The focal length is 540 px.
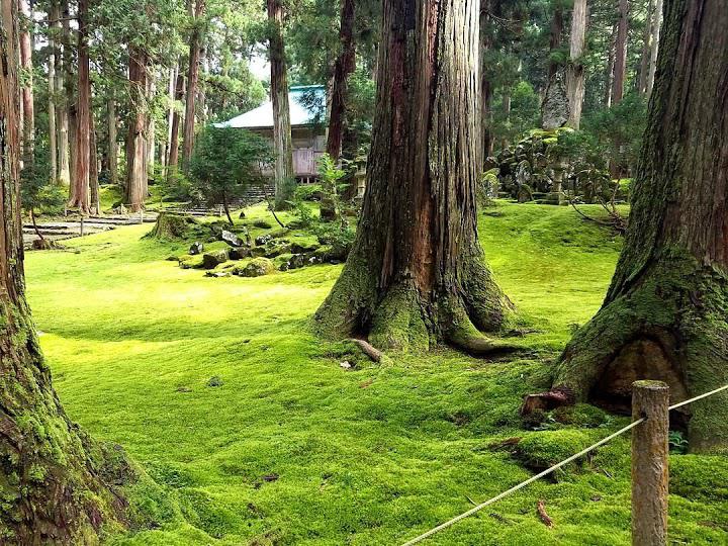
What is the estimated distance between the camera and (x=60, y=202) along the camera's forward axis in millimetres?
17344

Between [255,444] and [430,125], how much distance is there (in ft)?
9.79

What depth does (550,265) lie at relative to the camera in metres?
9.47

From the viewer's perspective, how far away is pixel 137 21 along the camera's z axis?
15258 millimetres

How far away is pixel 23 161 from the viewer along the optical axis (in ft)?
49.4

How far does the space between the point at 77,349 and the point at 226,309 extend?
7.08 ft

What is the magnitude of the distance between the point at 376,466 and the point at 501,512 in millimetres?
693

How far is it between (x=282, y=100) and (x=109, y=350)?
12.1m

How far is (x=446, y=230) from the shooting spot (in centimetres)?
468

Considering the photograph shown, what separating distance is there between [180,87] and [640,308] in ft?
133

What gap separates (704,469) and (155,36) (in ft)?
58.1

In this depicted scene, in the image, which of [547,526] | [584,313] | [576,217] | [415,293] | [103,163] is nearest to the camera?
[547,526]

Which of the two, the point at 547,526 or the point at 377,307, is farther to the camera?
the point at 377,307

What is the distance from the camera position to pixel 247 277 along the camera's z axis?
34.6 ft

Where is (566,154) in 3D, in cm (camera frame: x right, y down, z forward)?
(479, -280, 1272)

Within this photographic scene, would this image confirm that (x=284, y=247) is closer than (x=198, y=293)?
No

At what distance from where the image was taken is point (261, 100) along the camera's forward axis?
35.7 metres

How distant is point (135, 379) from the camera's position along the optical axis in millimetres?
4520

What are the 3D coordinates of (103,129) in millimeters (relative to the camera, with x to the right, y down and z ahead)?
(-15299, -8407, 31656)

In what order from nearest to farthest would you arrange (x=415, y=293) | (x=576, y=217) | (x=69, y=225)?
(x=415, y=293), (x=576, y=217), (x=69, y=225)

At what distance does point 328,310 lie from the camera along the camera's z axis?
4980 millimetres

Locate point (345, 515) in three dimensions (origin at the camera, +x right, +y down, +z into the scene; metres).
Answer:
(-0.08, 1.01, 2.24)

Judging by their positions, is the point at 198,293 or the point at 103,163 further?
the point at 103,163
